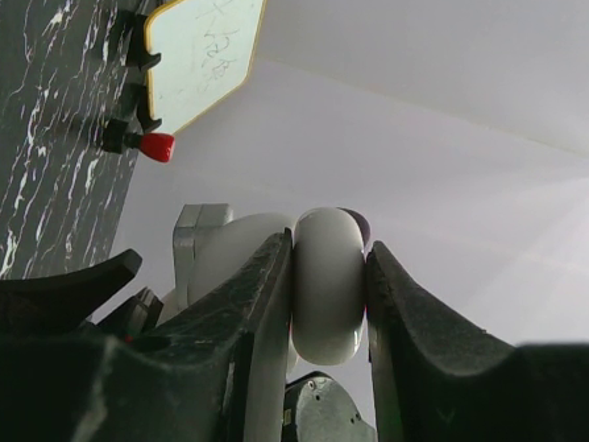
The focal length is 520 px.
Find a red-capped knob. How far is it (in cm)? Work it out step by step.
Pixel: (157, 145)
Edges: (139, 147), (173, 147)
Size in the image = 173 − 139 = 34 px
Physical size ≈ 4.1 cm
Distance from the camera = focal length × physical size ÷ size in the image = 520 × 4.1 ÷ 34 = 62.7 cm
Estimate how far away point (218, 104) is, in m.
0.911
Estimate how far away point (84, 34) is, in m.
0.454
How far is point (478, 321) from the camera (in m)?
0.925
